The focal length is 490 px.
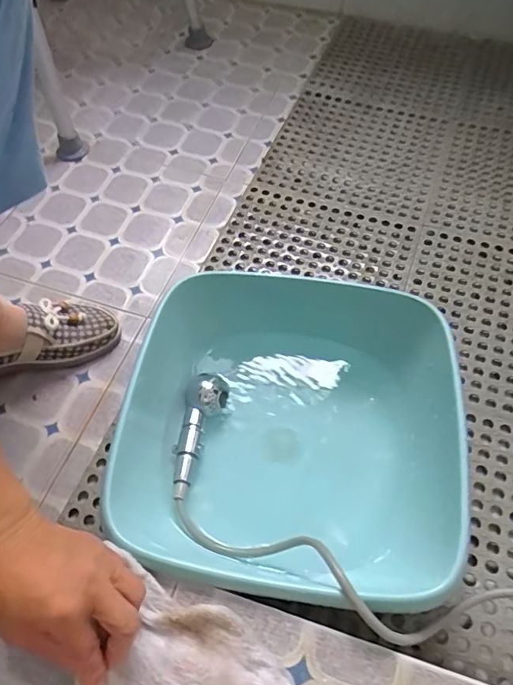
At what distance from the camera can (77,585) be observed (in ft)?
1.064

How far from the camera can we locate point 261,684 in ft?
1.185

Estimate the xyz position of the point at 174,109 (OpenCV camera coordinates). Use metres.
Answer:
(-0.168, -0.475, 1.016)

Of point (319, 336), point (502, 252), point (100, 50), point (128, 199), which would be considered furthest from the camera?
point (100, 50)

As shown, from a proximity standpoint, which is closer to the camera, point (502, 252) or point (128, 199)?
point (502, 252)

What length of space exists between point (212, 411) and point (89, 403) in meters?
0.167

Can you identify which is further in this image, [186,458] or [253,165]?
[253,165]

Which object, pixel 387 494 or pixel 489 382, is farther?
pixel 489 382

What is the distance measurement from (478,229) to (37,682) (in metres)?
0.781

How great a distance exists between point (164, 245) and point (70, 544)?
0.511 metres

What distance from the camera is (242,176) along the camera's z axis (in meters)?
0.872

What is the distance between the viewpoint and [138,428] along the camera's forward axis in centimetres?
52.2

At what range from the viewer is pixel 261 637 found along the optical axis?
0.384m

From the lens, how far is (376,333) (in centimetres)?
56.8

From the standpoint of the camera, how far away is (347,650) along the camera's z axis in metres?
0.383

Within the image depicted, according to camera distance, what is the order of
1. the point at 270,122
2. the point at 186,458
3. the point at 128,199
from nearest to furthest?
the point at 186,458 → the point at 128,199 → the point at 270,122

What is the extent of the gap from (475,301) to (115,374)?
504 mm

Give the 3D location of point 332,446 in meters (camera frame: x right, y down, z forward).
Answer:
(0.086, 0.118, 0.561)

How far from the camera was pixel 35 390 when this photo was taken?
62.0cm

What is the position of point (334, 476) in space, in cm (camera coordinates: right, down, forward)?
(8.6, 14.8, 54.4)

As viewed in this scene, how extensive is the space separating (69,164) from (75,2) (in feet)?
2.492

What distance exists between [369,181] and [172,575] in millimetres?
696

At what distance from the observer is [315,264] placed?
0.733m
